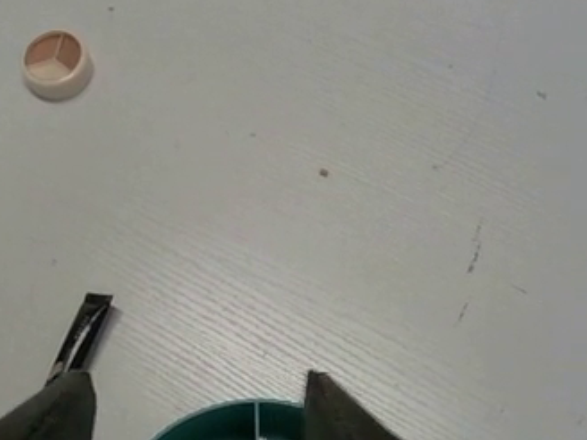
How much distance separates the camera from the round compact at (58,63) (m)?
0.494 meters.

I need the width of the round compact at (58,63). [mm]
50 millimeters.

